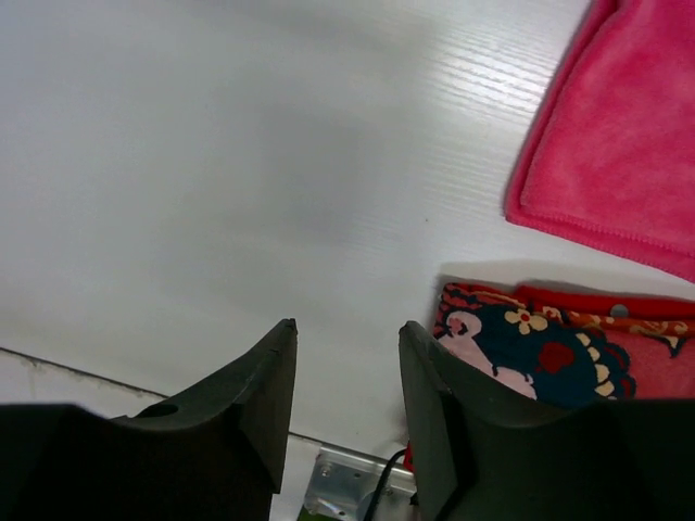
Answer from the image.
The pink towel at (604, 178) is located 20 centimeters from the end effector's fingertips.
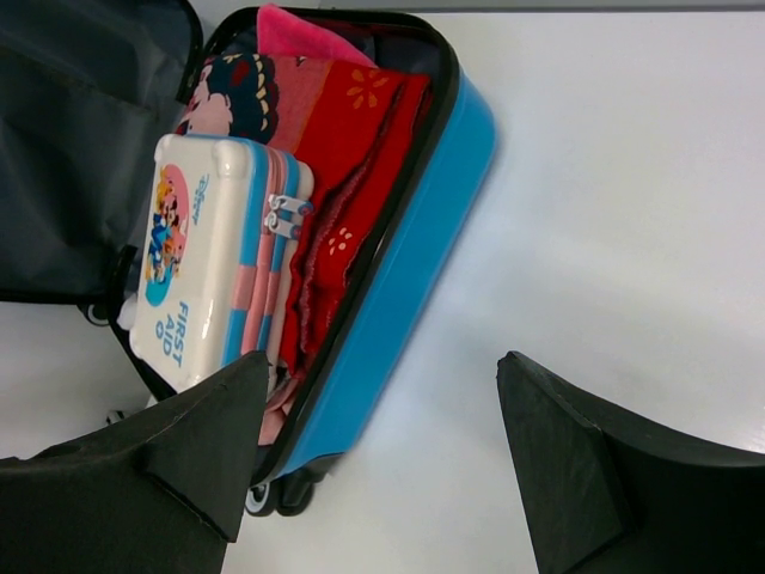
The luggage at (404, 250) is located 23 centimeters from the end effector's fingertips.
